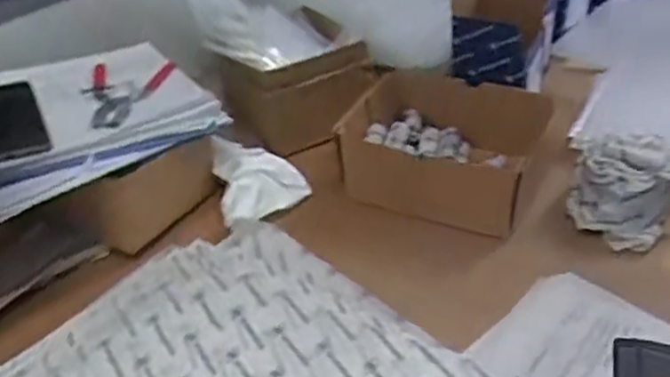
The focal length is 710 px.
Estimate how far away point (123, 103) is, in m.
0.80
